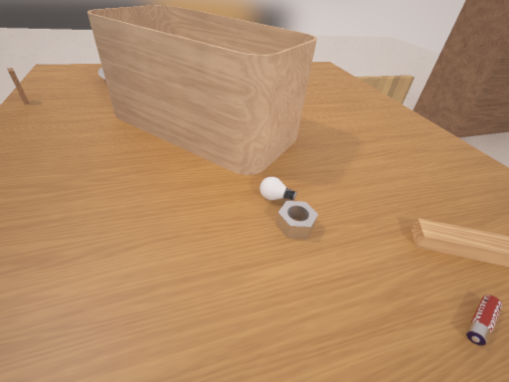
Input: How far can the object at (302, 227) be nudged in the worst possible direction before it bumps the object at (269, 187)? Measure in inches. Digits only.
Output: 0.4
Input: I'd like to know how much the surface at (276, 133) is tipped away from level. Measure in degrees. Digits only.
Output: 90
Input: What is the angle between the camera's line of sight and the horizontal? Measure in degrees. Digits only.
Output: 40
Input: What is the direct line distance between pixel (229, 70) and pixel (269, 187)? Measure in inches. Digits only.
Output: 5.5
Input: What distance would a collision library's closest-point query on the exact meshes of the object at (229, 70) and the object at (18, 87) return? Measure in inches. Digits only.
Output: 6.1
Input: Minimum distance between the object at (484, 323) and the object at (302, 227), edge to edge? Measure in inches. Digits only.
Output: 6.0
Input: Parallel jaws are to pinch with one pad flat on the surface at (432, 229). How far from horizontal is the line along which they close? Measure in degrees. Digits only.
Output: 90
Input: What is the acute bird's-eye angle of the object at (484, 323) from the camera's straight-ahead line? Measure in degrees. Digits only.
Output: 44
